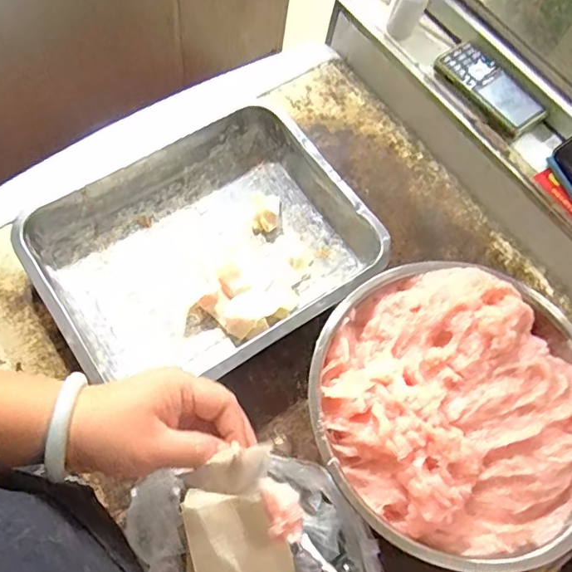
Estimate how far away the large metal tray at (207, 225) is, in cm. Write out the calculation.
Edge pixels: (64, 340), (341, 177)
True size parallel to the image plane ≈ 31.8 cm
Size in the image = √((341 - 64)² + (340 - 177)²) = 321 px
Focal length ≈ 530 px
Depth = focal length × true size / size in the image = 530 × 31.8 / 321 = 52.5 cm
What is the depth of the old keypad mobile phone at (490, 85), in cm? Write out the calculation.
Edge pixels: (449, 51), (531, 127)
True size parallel to the image plane ≈ 12.6 cm
Size in the image = √((531 - 449)² + (127 - 51)²) = 112 px
Depth = focal length × true size / size in the image = 530 × 12.6 / 112 = 59.6 cm
